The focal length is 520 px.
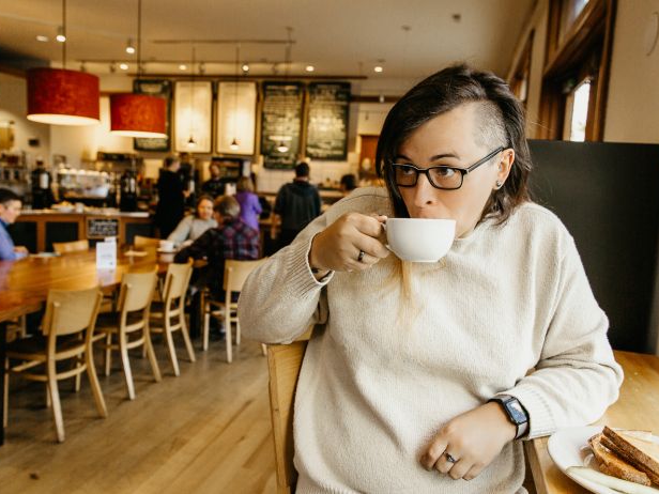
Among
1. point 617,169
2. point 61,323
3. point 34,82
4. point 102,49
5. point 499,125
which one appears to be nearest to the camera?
point 499,125

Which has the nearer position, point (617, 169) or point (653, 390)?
point (653, 390)

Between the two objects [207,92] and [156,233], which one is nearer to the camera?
[156,233]

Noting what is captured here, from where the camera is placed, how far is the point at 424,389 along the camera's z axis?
1.06 m

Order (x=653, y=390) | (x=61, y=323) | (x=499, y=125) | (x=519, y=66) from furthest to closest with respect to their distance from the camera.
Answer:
(x=519, y=66) > (x=61, y=323) > (x=653, y=390) > (x=499, y=125)

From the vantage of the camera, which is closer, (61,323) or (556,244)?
(556,244)

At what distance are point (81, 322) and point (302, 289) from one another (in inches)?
87.2

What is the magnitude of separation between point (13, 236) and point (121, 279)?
15.5ft

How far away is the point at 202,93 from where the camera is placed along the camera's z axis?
9.84 metres

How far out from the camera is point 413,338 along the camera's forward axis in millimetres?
1051

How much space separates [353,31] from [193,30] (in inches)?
89.4

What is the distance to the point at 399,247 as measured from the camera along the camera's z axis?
89 centimetres

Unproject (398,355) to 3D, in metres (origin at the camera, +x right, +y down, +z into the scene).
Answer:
(0.14, 0.22, 1.06)

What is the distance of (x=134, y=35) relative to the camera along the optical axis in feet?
25.2

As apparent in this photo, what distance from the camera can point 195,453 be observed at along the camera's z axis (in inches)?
105

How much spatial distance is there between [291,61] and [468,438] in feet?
28.1

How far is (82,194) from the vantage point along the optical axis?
29.5ft

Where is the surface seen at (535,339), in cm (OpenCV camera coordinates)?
(44, 20, 110)

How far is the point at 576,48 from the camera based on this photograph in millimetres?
3159

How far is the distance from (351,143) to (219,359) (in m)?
6.52

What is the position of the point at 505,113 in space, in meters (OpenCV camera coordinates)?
(0.36, -0.27, 1.06)

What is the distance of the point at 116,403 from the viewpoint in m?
3.22

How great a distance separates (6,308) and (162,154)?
27.3 feet
